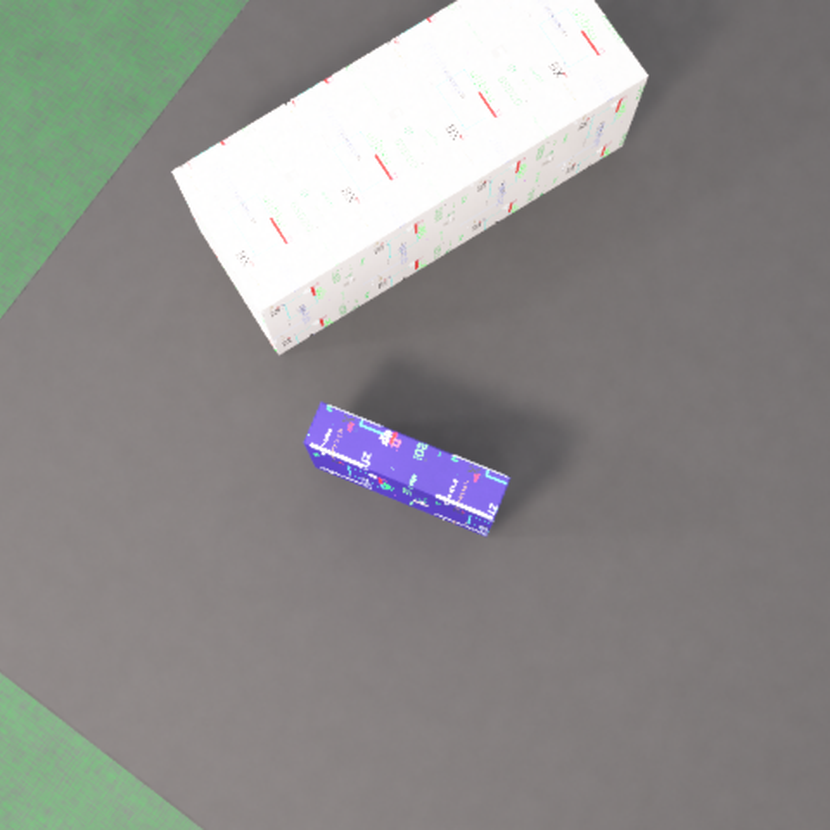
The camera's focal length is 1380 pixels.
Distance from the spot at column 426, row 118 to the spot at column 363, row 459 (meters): 0.175
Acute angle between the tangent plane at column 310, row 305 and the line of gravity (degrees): 0
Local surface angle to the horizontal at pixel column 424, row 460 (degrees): 0
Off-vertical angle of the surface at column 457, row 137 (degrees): 90
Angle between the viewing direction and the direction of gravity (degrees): 11
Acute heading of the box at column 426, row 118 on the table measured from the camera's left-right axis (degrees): 32
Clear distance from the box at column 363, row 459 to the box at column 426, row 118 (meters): 0.052
